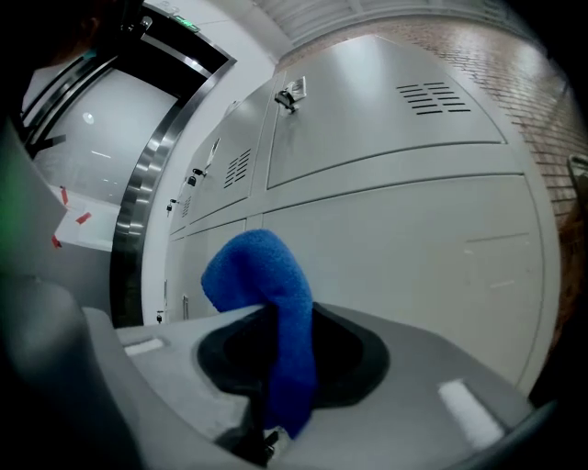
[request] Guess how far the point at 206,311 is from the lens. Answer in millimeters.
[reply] About 201 millimeters
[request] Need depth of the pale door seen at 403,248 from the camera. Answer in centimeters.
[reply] About 8.0 centimeters
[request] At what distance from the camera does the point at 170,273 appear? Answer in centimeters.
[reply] About 39.5 centimeters
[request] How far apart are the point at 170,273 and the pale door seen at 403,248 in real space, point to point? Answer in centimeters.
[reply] About 62.4 centimeters
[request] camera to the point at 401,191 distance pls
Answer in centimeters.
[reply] About 8.6 centimeters
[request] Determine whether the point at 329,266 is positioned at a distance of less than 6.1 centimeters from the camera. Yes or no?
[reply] No
